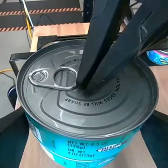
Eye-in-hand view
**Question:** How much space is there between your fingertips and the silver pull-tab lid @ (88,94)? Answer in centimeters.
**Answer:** About 3.1 cm.

